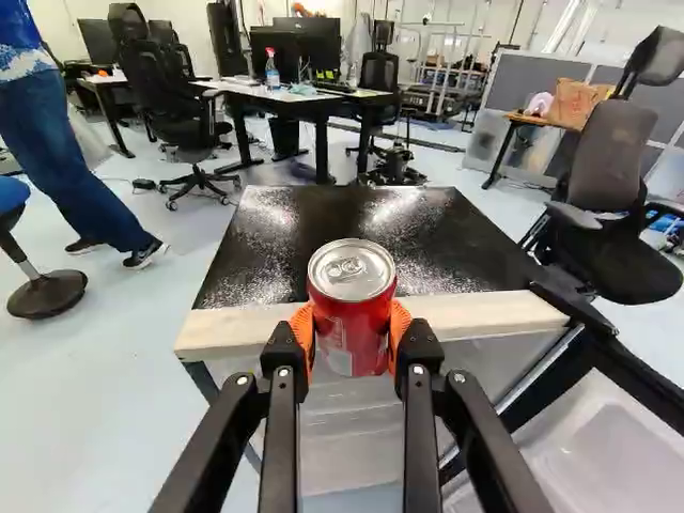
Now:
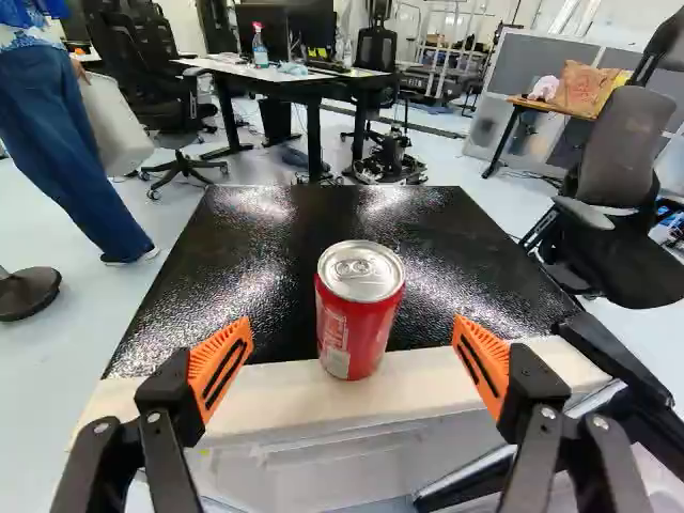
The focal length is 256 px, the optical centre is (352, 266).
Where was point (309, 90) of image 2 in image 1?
[316, 109]
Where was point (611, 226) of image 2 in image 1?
[599, 226]
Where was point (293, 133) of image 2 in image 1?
[301, 148]
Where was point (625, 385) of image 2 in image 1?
[584, 325]
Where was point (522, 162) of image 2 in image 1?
[520, 174]
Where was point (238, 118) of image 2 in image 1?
[249, 135]
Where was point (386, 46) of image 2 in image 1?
[388, 68]
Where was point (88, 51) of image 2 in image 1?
[110, 73]
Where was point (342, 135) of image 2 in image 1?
[347, 150]
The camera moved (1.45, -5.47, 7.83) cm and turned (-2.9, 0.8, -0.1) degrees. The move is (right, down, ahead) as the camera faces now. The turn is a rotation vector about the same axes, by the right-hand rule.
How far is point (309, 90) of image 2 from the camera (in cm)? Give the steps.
In image 1: (316, 109)
Lens distortion: small
With the camera's turn undone = (316, 109) rotated by (2.9, -0.8, 0.1) degrees = (311, 90)
Parallax in x = 311 - 309 = 2 px, too small to triangulate
Estimated depth ≈ 146.8 cm
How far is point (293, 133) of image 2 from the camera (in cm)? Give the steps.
In image 1: (301, 148)
Lens distortion: small
With the camera's turn undone = (301, 148) rotated by (2.9, -0.8, 0.1) degrees = (296, 131)
Parallax in x = 296 - 293 = 3 px, too small to triangulate
Estimated depth ≈ 330.7 cm
